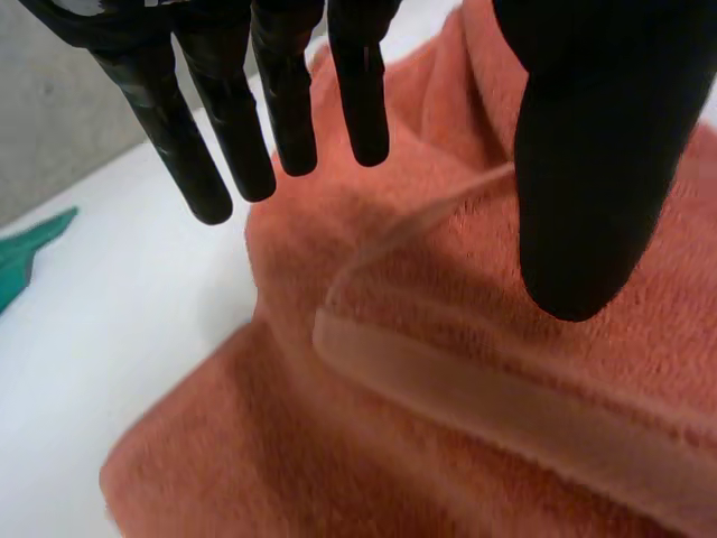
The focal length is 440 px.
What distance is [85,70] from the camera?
0.517 m

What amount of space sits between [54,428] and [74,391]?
2.1 cm

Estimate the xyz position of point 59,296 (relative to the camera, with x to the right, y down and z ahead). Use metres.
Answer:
(-0.219, 0.017, 0.318)

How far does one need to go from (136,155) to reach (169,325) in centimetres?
38.9

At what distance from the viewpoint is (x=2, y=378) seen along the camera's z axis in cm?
26.3

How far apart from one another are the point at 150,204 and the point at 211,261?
15.6 cm

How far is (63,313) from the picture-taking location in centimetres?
29.6

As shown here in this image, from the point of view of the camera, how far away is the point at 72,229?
1.377ft

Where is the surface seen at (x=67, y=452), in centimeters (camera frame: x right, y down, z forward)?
(-13.1, 8.1, 19.6)

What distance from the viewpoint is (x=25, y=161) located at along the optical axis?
0.520 metres

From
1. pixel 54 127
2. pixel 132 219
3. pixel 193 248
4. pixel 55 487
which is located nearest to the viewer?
pixel 55 487

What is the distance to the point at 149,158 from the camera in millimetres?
504

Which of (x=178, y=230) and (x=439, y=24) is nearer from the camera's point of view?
(x=178, y=230)

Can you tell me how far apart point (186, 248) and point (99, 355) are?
88mm

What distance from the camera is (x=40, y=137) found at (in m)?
0.519

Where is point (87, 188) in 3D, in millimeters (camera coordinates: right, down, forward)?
(-320, -99, 515)

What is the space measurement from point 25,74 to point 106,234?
0.894 ft

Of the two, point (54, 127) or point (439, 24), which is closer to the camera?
point (439, 24)

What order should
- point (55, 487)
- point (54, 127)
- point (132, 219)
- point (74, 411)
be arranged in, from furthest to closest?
point (54, 127), point (132, 219), point (74, 411), point (55, 487)

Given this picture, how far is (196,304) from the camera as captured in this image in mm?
245

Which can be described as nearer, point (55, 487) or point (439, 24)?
point (55, 487)

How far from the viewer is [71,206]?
48.6cm

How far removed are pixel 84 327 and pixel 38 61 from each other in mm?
397
